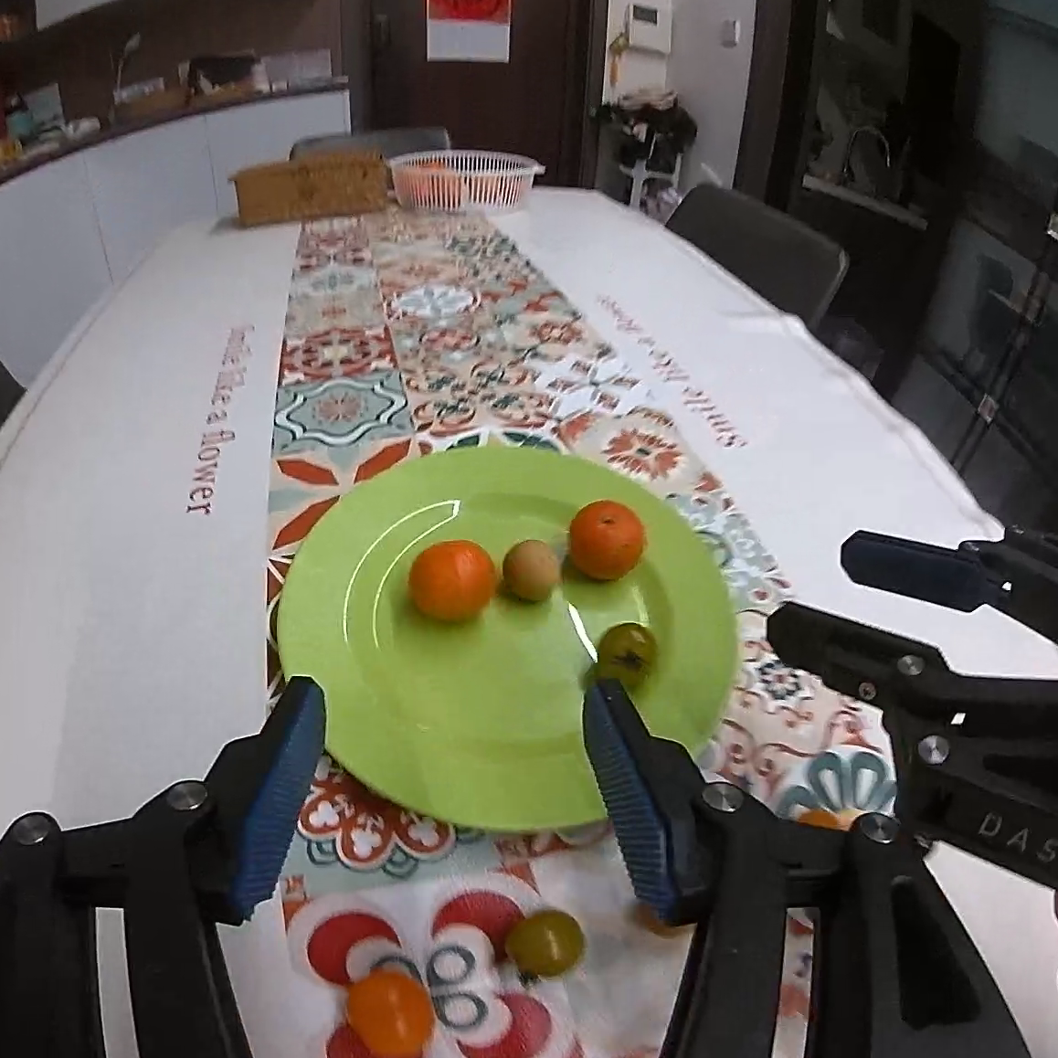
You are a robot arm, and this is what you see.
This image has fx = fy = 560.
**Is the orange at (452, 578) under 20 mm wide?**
No

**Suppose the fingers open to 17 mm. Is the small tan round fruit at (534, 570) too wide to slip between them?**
Yes

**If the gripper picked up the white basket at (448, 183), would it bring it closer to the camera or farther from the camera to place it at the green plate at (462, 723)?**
closer

